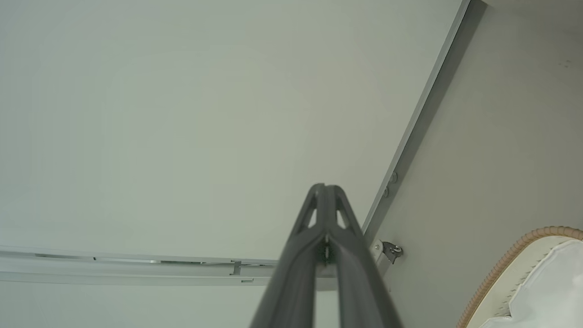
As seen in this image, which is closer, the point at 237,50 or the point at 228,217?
the point at 237,50

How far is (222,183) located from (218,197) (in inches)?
2.02

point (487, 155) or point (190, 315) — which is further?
point (190, 315)

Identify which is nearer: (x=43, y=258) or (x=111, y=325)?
(x=111, y=325)

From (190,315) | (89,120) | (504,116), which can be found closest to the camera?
(504,116)

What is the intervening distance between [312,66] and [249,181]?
0.358 meters

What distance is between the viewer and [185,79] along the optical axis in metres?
0.649

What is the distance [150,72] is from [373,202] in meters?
0.710

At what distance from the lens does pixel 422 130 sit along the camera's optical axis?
32.69 inches

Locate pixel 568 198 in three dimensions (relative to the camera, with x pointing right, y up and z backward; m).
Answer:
(0.451, -0.053, -0.395)

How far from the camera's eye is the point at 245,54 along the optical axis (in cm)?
64.0

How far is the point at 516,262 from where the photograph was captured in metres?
0.336

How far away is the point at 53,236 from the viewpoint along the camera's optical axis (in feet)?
2.723

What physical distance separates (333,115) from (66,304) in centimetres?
84.9

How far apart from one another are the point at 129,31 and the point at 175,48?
0.282 feet

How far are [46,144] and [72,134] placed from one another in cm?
7.1

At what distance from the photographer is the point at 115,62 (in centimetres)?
61.0

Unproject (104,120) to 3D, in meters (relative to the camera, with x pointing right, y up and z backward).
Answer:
(-0.420, 0.098, -0.668)

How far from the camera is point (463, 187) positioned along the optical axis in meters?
0.629

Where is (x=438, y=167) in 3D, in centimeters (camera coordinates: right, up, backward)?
(40.7, -0.9, -73.3)

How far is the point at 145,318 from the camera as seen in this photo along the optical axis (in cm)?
72.7

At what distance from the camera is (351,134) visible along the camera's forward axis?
2.498 feet

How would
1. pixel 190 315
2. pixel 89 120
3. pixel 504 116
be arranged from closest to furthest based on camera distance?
pixel 504 116
pixel 89 120
pixel 190 315
